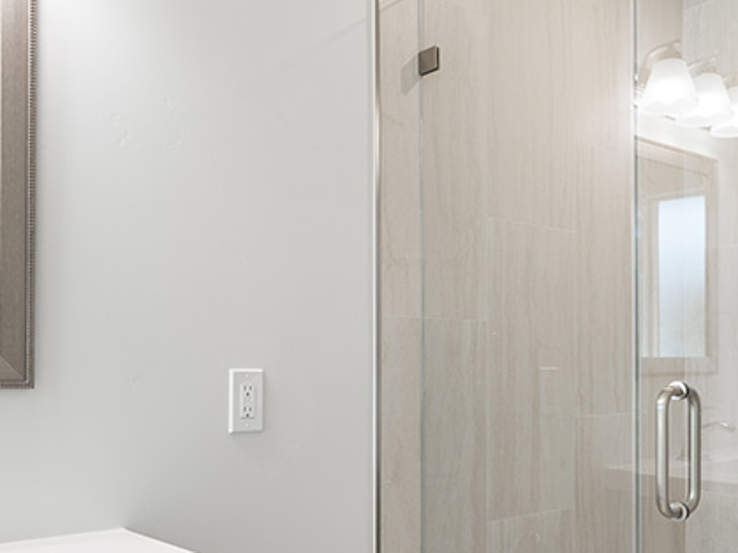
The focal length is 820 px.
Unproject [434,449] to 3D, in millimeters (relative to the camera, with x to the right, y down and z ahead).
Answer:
(146, 401, 1906)

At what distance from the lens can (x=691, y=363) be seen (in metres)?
1.54

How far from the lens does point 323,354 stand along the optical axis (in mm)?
1750

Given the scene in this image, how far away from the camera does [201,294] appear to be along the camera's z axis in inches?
60.7

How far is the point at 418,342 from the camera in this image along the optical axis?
1.94m

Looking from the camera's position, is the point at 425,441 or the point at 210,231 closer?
the point at 210,231

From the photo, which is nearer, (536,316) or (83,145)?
(83,145)

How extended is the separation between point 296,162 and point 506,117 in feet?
1.50

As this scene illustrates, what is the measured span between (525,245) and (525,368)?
0.26 m

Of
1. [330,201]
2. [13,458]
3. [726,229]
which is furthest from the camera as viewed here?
[330,201]

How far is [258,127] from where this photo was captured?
1.67 m

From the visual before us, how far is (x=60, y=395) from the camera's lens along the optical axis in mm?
1326

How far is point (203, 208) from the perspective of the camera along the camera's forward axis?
1559 millimetres

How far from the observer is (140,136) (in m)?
1.47

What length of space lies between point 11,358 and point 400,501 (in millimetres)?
974

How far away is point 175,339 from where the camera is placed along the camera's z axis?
4.90 ft

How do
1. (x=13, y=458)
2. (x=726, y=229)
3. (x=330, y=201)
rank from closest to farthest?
(x=13, y=458) < (x=726, y=229) < (x=330, y=201)

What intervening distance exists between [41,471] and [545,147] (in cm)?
118

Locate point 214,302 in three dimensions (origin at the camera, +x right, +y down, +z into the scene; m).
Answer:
(-0.30, 0.05, 1.56)

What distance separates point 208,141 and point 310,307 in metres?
0.40

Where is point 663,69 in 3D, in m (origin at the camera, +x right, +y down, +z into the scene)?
(0.52, -0.36, 1.61)

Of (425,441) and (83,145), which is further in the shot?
(425,441)

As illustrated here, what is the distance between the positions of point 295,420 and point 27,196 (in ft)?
2.31
